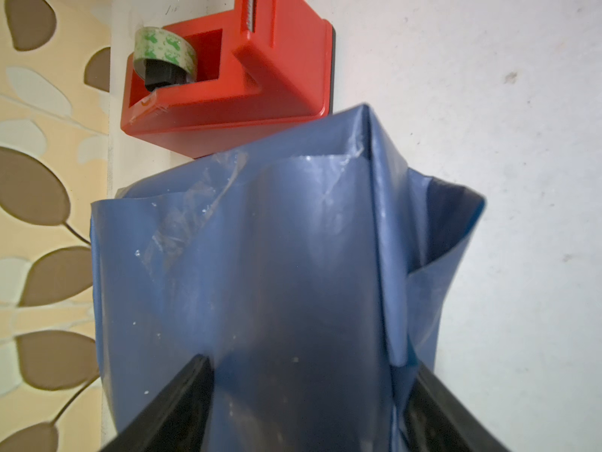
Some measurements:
The spot at (554, 405) is at a depth of 3.6 in.
Measured from the camera, the closer of the spot at (533, 367) and the spot at (447, 166) is the spot at (533, 367).
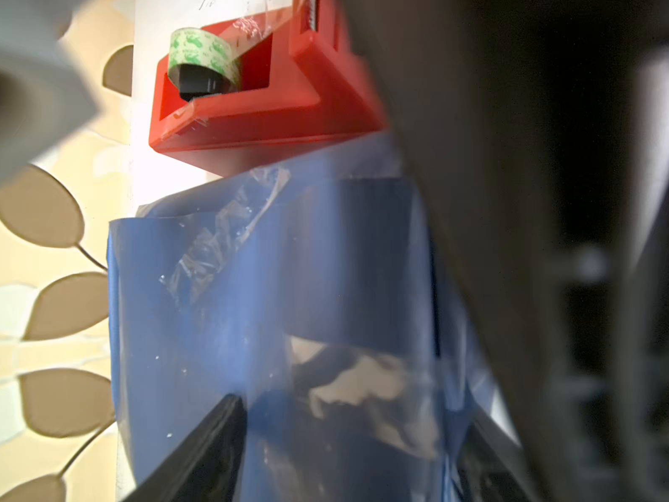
The spot at (100, 80) is at a depth of 17.0 in.
Measured from the camera, the closer of the spot at (463, 466) and the spot at (157, 229) is the spot at (463, 466).
